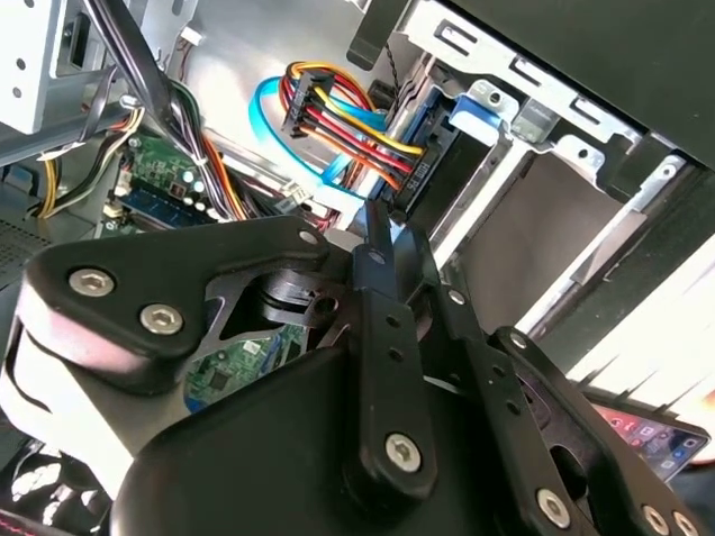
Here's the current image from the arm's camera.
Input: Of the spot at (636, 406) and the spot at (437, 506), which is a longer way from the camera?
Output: spot at (636, 406)
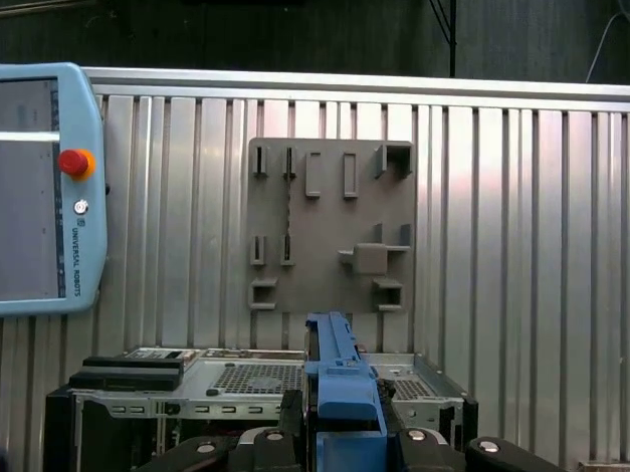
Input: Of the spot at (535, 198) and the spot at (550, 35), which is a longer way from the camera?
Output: spot at (550, 35)
